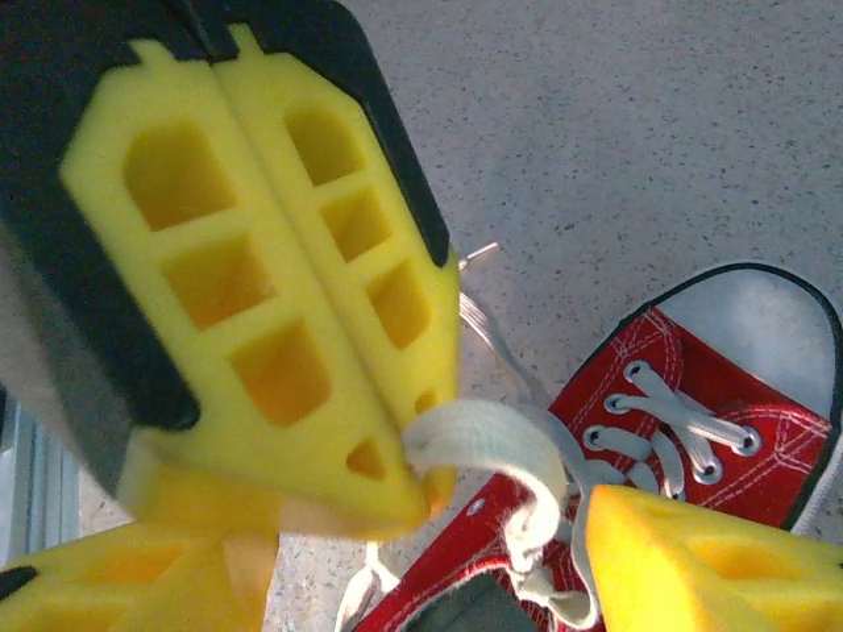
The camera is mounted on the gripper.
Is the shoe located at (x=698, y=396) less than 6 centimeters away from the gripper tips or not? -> no
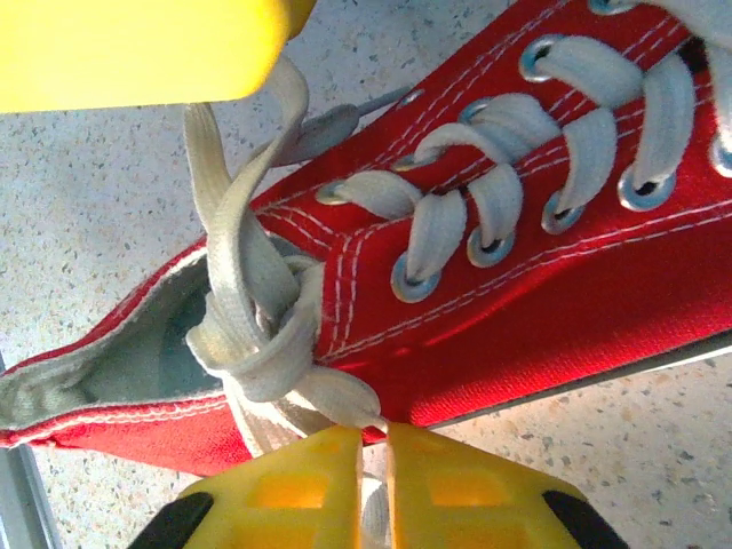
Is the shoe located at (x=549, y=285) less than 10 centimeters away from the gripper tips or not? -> yes
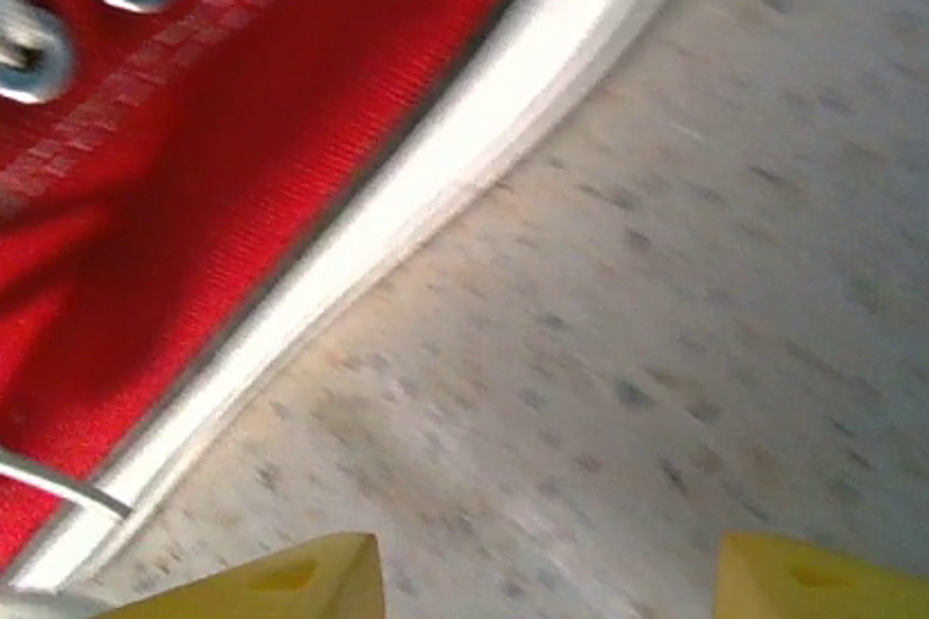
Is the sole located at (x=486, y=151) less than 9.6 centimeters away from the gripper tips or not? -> yes
